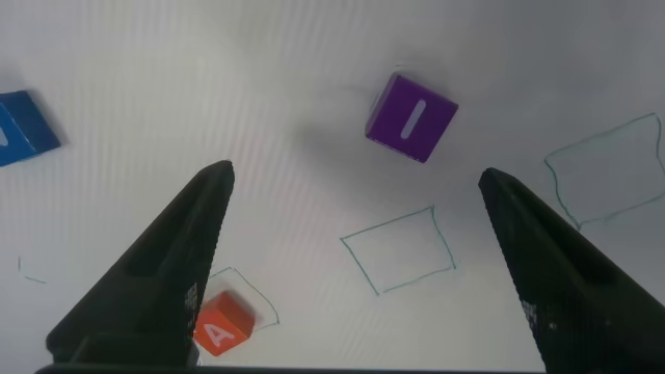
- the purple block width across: 3cm
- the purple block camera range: 14cm
